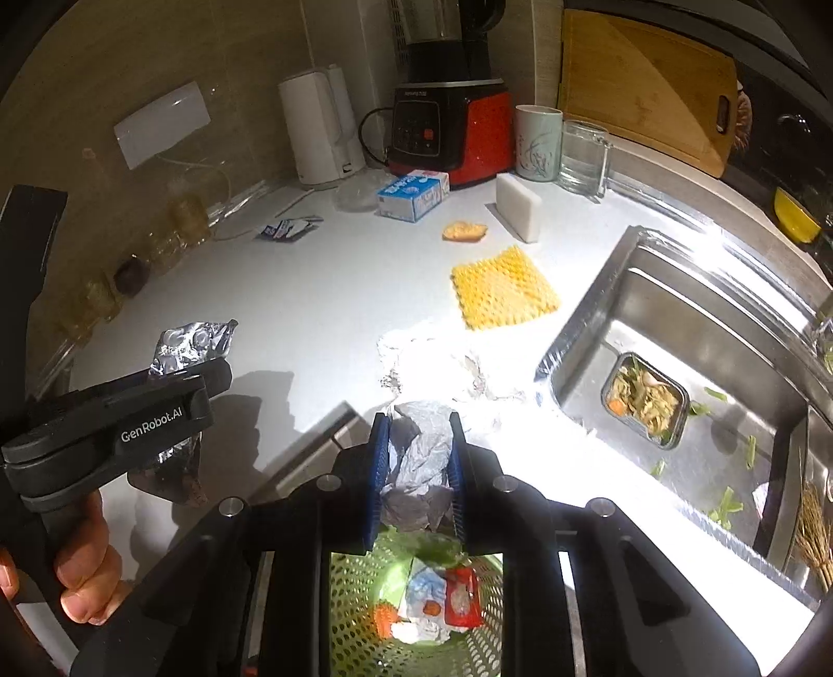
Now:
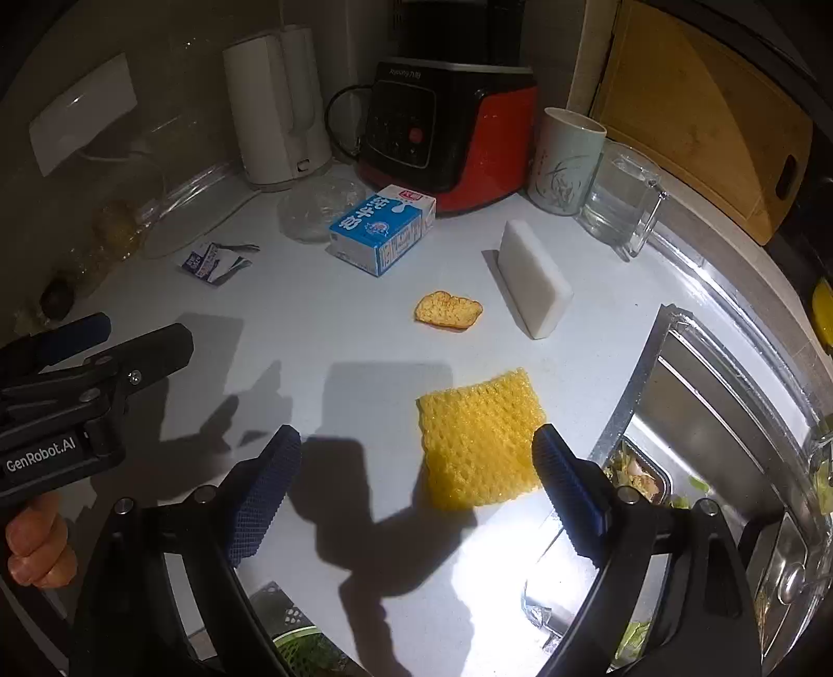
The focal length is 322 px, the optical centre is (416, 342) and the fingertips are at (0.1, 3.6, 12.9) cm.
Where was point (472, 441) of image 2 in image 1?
[491, 287]
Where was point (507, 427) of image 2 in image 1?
[513, 278]
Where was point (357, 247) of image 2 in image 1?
[399, 201]
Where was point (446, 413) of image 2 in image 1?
[470, 273]
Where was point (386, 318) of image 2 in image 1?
[424, 243]
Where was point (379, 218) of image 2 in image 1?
[411, 185]
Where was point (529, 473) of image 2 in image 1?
[534, 302]
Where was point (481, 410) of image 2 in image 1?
[493, 271]
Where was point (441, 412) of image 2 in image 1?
[466, 273]
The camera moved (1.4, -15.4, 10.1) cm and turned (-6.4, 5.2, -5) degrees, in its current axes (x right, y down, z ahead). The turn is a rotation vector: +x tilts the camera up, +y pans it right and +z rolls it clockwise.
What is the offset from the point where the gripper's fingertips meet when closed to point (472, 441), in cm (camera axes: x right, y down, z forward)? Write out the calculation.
Same point in image 1: (491, 287)
Lens distortion: small
Corrected for the turn = (491, 287) rotated by (6.4, -5.2, 5) degrees = (468, 256)
Parallax in y = 256 − 441 = -185 px
Pixels from centre = 256 − 342 = -86 px
Depth = (focal length × move down − pixels from centre × move ahead) / parallax = (322 × (-15.4) − (-86) × 10.1) / (-185) = (-4958.8 − (-868.6)) / (-185) = -4090.2 / (-185) = 22.1 cm
Right of the camera ≈ 4.1 cm
Down from the camera ≈ 7.1 cm
Offset = (right, down, depth) − fingertips = (4.1, 7.1, 22.1) − (0.1, 3.6, 12.9) = (4.0, 3.5, 9.2) cm
Would the fingertips close on that exact spot? no
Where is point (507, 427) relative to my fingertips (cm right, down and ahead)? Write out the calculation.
Same point in image 1: (513, 278)
Lens distortion: small
Corrected for the turn = (513, 278) rotated by (6.4, -5.2, 5) degrees = (491, 249)
Parallax in y = 249 − 427 = -178 px
Pixels from centre = 249 − 342 = -93 px
Depth = (focal length × move down − pixels from centre × move ahead) / parallax = (322 × (-15.4) − (-93) × 10.1) / (-178) = (-4958.8 − (-939.3)) / (-178) = -4019.5 / (-178) = 22.6 cm
Right of the camera ≈ 6.8 cm
Down from the camera ≈ 6.3 cm
Offset = (right, down, depth) − fingertips = (6.8, 6.3, 22.6) − (0.1, 3.6, 12.9) = (6.7, 2.7, 9.7) cm
Would the fingertips close on that exact spot? no
